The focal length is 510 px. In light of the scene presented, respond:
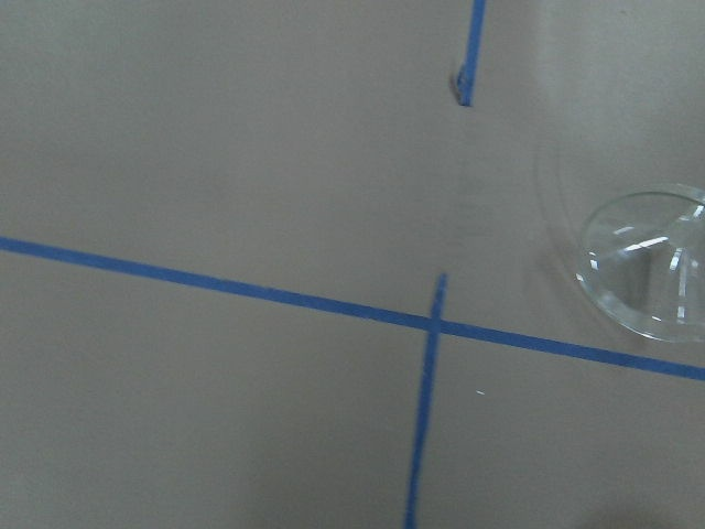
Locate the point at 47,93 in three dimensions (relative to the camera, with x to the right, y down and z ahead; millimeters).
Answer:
(-236, -135, 395)

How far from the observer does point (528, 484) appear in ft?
1.225

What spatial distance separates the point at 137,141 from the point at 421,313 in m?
0.254

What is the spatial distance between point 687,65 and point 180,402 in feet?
1.569

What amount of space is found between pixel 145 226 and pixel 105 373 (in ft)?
0.368

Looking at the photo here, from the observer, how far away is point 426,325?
1.260 feet

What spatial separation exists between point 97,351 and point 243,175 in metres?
0.169

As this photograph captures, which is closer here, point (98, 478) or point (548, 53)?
point (98, 478)

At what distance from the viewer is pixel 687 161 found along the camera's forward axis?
15.83 inches

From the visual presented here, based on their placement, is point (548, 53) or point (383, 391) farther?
point (548, 53)

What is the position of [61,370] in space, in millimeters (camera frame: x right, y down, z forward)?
(-214, 77, 376)

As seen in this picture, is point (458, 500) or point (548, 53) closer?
point (458, 500)

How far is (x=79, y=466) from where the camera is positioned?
1.211ft

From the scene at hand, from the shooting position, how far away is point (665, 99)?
40.8 cm

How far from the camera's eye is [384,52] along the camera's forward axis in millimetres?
406

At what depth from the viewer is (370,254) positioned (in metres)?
0.389

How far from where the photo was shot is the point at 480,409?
1.240ft

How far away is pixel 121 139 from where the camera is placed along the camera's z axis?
1.288 ft

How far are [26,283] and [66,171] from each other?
0.294 ft

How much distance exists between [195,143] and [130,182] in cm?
5.7

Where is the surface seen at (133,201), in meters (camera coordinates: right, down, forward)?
(-0.166, -0.050, 0.388)
